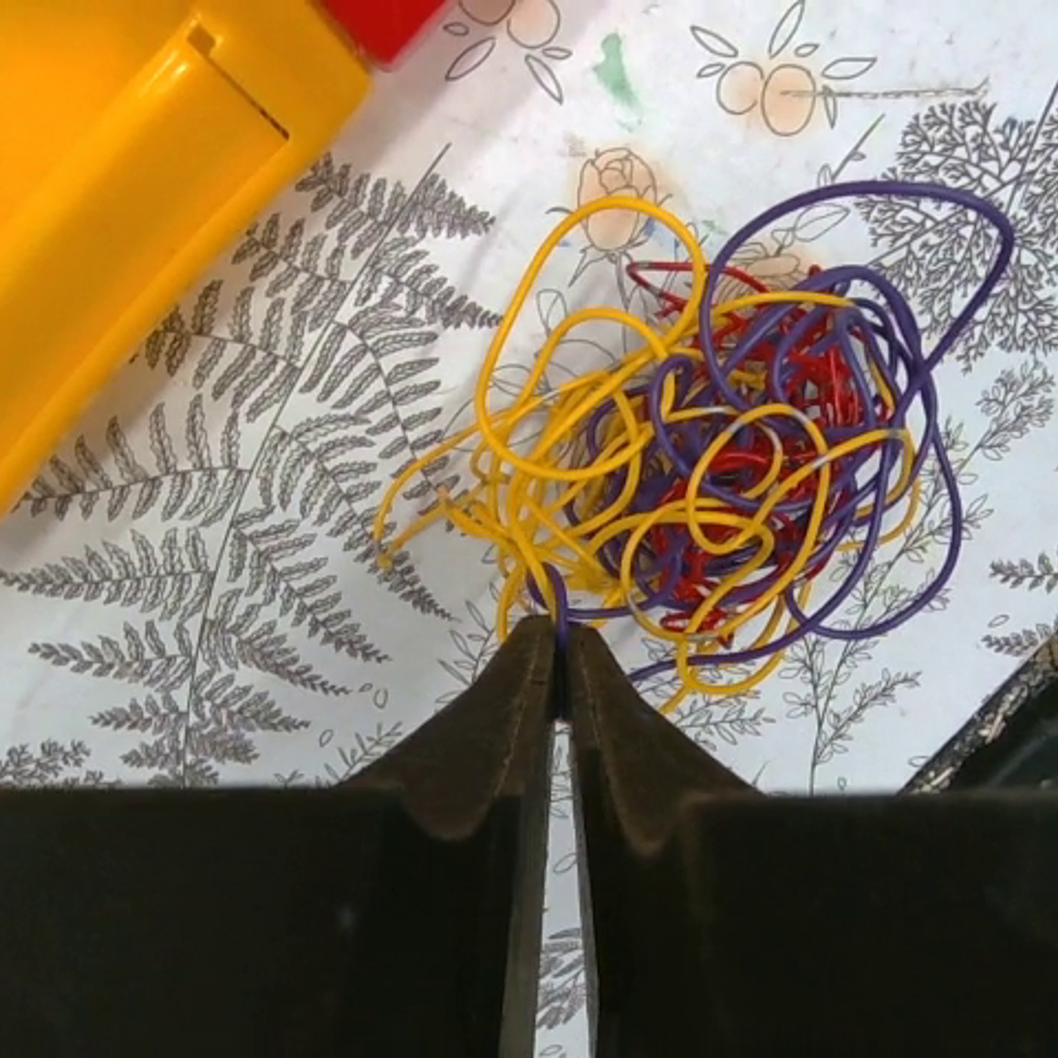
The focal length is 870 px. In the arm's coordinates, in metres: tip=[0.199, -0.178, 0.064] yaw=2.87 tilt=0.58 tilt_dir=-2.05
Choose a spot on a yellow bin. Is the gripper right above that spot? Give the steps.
Yellow bin: at (84, 148)
Going straight down, the gripper lands at: (561, 641)
Error right in the image ~ -0.067 m
Error up in the image ~ 0.077 m
Image right, in the arm's axes = (cos(yaw), sin(yaw)) = (cos(2.87), sin(2.87)) = (-0.963, 0.268)
Image up, in the arm's axes = (-sin(yaw), cos(yaw)) = (-0.268, -0.963)
Move = error right * image right + error up * image up = -0.067 * (-0.963, 0.268) + 0.077 * (-0.268, -0.963) = (0.044, -0.092) m
Target = tip + move = (0.199, -0.178) + (0.044, -0.092) = (0.243, -0.270) m
Distance to move = sqrt(0.044**2 + (-0.092)**2) = 0.102 m
Lined up (within 0.02 m)? 0.102 >= 0.02, so no
